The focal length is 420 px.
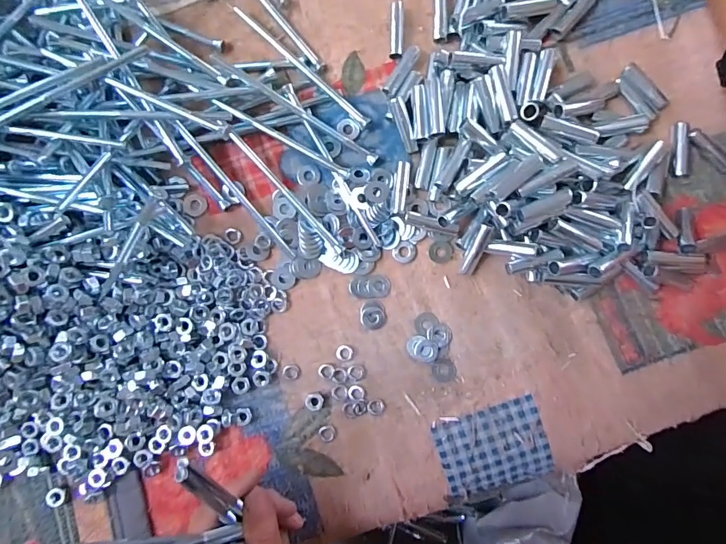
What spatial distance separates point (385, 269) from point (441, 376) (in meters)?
0.10

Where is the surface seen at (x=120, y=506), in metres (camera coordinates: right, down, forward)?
(-0.187, 0.180, 0.326)

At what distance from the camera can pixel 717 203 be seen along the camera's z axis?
13.70 inches

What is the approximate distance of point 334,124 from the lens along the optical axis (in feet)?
1.15

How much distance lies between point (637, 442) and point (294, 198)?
0.33 meters

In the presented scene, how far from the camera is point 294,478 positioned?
331 mm

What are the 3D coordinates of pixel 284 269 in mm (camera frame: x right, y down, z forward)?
(-64, -2, 345)

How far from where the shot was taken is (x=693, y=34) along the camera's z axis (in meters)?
0.35

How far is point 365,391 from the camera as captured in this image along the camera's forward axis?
339mm

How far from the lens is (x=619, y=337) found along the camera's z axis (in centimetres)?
34.0

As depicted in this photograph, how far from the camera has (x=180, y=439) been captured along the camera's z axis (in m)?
0.33

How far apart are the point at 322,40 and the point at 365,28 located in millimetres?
37

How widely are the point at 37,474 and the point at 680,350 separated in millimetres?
508

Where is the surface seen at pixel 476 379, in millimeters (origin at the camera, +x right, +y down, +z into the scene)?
(90, 86, 336)

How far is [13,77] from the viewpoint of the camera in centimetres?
30.6

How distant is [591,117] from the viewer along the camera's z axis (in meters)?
0.34

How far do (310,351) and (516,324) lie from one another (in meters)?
0.17

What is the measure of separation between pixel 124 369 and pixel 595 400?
1.192 ft
